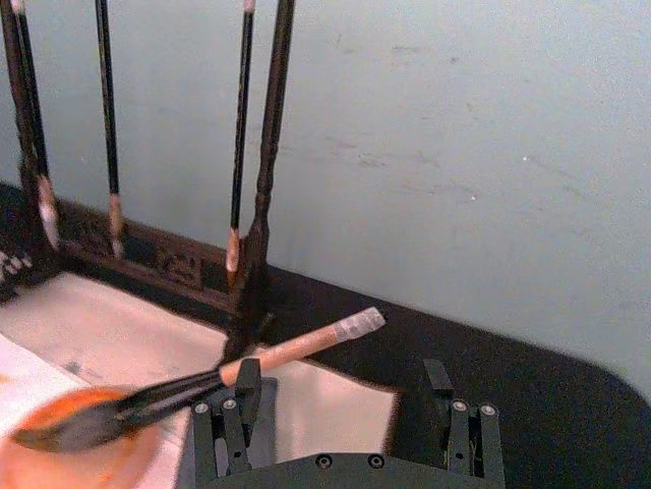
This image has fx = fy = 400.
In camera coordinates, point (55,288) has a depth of 43.1 centimeters.
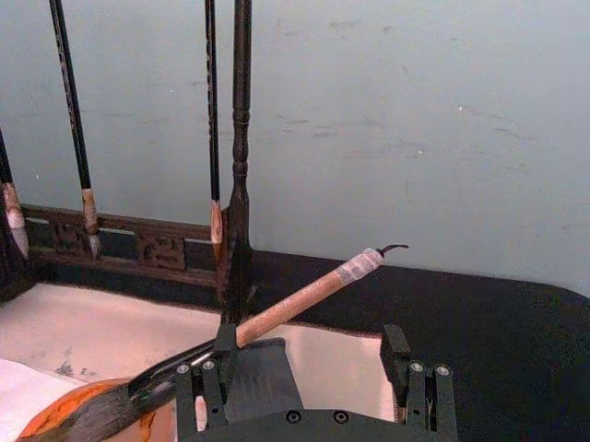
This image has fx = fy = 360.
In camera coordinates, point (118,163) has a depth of 51.3 centimeters.
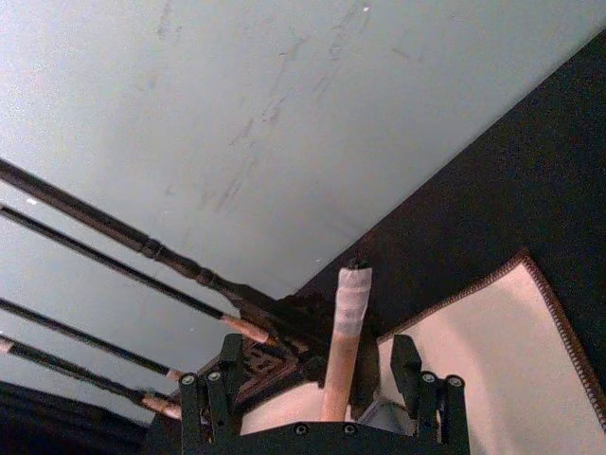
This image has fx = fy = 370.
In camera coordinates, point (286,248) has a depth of 48.6 centimeters.
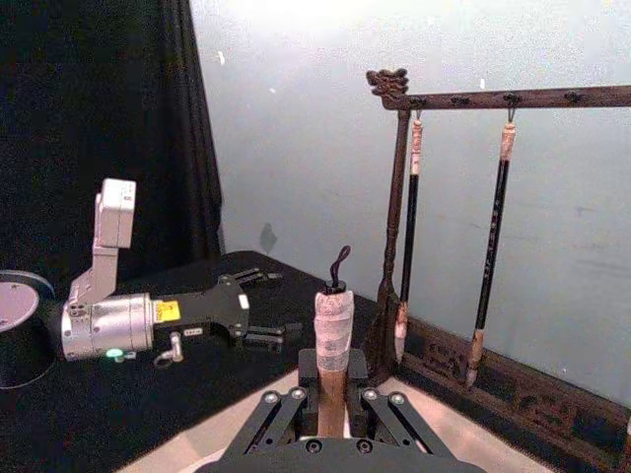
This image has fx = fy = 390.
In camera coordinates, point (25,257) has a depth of 81.2 centimeters.
